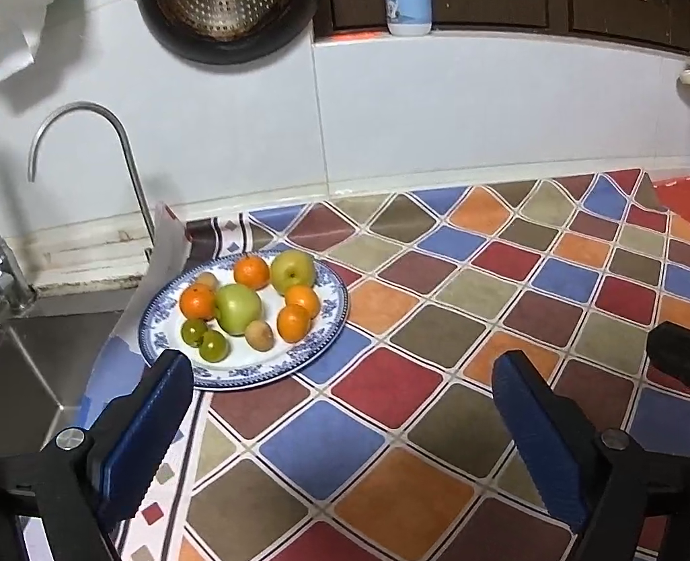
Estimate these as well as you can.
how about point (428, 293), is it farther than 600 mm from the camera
no
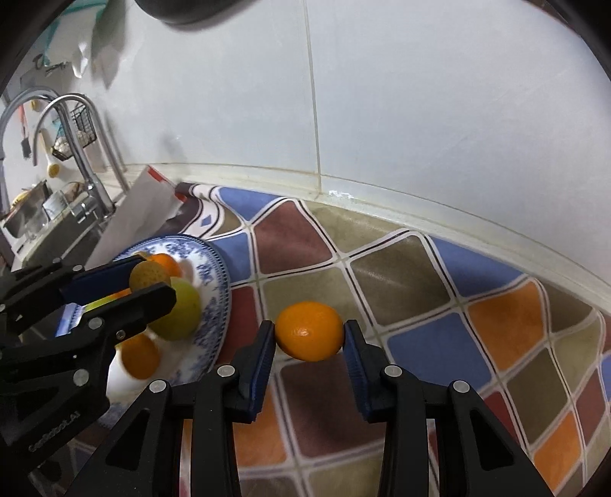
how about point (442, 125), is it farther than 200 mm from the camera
no
